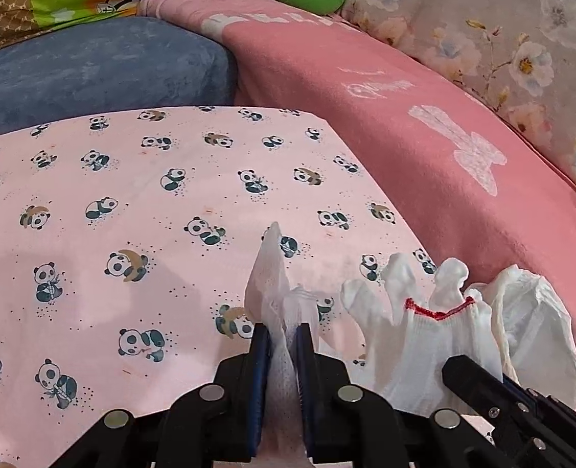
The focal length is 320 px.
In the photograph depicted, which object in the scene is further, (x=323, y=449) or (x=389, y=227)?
(x=389, y=227)

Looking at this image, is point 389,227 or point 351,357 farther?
point 389,227

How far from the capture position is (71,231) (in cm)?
22.7

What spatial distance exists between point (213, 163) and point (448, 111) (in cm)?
57.9

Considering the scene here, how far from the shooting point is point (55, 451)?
0.12 meters

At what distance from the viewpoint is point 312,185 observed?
14.13 inches

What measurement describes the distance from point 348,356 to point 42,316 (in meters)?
0.24

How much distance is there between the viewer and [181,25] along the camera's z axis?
63.8cm

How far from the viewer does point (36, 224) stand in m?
0.22

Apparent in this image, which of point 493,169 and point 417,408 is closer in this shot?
point 417,408

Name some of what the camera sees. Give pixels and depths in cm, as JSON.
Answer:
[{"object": "panda-print pink cloth", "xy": [73, 235], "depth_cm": 22.5}, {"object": "crumpled white tissue", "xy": [272, 276], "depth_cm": 12.1}]

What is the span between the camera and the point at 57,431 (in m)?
0.13

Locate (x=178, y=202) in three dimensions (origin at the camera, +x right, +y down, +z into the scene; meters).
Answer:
(-0.102, -0.030, 0.283)

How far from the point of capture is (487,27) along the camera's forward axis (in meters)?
0.68

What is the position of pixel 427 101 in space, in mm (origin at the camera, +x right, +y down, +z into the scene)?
(311, -301, 612)

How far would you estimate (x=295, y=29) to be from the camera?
65.1 cm

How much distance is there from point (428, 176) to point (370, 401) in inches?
17.83

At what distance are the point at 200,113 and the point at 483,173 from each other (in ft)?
1.52
